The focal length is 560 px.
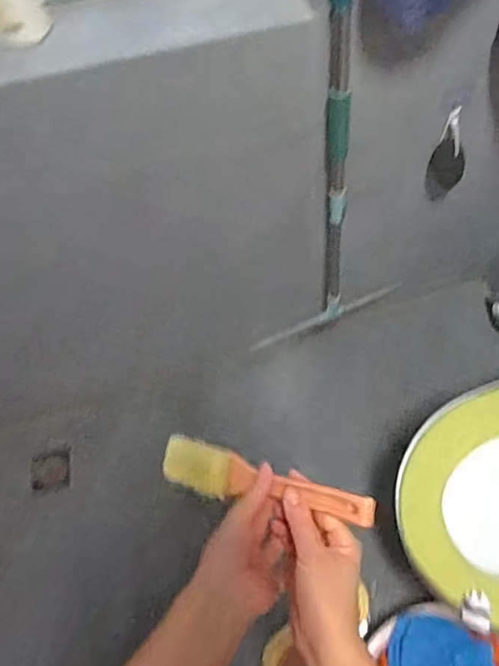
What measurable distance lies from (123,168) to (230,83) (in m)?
0.215

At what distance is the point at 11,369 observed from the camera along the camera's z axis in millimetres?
1125

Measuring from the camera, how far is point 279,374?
1.466m

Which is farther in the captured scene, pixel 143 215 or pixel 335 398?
pixel 335 398

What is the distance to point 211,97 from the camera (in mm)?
753

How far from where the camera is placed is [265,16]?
2.340 ft

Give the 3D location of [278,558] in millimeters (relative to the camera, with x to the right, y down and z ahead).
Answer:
(27, 196, 537)

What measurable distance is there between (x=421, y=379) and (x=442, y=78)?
0.754m

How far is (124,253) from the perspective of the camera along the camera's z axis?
3.382 feet

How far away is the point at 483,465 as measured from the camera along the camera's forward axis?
1.156m

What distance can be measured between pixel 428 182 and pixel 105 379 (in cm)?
75.4

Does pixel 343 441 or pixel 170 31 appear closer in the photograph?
pixel 170 31

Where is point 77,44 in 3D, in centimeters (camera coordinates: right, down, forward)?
(-21.8, -36.3, 67.9)

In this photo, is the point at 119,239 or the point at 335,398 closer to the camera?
the point at 119,239

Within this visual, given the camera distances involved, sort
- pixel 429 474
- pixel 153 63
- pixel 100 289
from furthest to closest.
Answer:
pixel 100 289, pixel 429 474, pixel 153 63

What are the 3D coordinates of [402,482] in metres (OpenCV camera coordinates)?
(0.249, 0.234, 0.939)

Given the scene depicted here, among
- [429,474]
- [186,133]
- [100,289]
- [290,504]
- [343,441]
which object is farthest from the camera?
[343,441]

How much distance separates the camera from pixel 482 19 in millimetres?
688

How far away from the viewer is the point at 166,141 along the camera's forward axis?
2.664 ft

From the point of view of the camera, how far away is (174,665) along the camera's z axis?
426mm

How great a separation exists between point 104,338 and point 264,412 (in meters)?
0.496

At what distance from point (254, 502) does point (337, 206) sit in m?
0.568

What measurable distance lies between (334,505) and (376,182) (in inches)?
25.46
